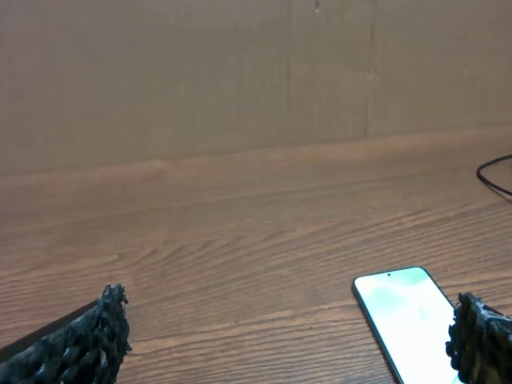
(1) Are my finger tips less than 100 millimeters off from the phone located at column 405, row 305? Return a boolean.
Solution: False
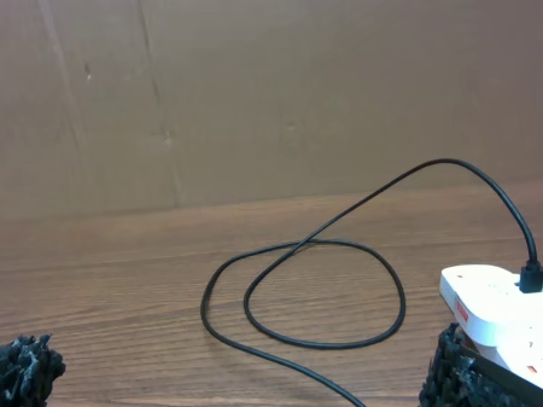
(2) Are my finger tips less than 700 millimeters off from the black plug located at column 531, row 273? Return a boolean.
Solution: True
